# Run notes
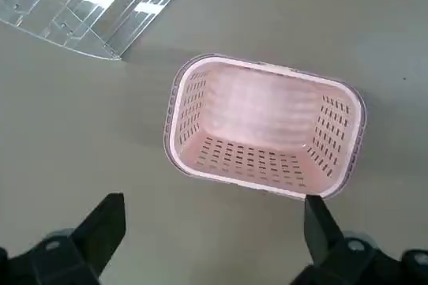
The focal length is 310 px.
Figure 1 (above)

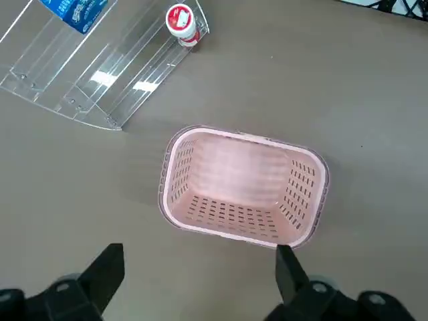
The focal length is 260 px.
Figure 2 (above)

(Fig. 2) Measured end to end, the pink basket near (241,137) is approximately 301 mm.
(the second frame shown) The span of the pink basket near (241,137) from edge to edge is 200 mm.
